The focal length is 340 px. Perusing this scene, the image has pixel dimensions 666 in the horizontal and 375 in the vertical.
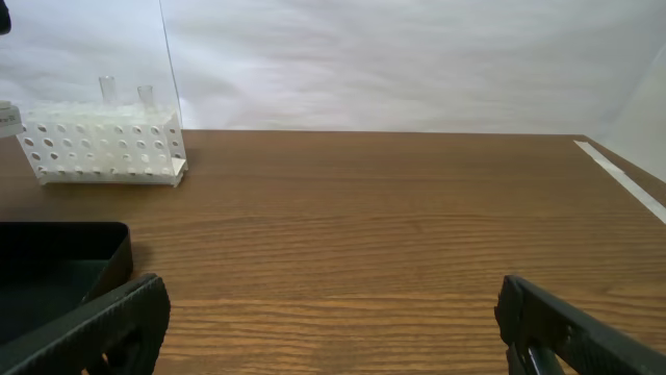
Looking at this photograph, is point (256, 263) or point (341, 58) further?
point (341, 58)

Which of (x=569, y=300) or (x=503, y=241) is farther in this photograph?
(x=503, y=241)

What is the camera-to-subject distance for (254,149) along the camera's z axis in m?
0.55

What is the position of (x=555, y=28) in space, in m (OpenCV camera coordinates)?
(0.368, -0.270, 0.559)

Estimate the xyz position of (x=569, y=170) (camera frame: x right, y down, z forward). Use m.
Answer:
(0.384, -0.034, 0.547)

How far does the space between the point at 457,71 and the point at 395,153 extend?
0.18 metres

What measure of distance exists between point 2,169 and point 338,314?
0.51 m

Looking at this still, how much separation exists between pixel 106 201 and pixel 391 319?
0.36 m

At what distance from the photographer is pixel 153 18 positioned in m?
0.51

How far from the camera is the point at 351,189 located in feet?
1.53

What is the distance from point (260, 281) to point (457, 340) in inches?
7.09

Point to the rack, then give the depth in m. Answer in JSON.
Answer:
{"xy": [104, 146], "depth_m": 0.421}

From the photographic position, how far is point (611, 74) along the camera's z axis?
61.0 centimetres

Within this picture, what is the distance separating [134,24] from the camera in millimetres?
514

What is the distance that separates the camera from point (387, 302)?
307mm

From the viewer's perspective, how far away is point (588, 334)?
64 mm

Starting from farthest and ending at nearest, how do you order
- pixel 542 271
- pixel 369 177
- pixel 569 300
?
pixel 369 177 > pixel 542 271 > pixel 569 300

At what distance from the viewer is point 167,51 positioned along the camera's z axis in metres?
0.54
